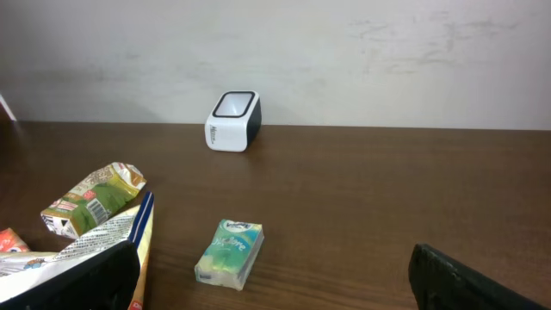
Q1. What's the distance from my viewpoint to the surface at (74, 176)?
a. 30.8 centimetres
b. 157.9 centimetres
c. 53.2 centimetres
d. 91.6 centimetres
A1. c

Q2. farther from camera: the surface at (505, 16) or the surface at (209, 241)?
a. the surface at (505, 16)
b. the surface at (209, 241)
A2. a

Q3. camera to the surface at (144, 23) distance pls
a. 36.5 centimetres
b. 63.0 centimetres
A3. b

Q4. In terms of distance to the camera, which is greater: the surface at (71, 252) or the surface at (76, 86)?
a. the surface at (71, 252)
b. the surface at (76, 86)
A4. b

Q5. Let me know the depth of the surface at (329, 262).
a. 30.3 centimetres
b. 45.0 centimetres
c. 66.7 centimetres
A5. a

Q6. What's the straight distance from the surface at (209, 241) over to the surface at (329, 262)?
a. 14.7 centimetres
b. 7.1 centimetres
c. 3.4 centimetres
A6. a

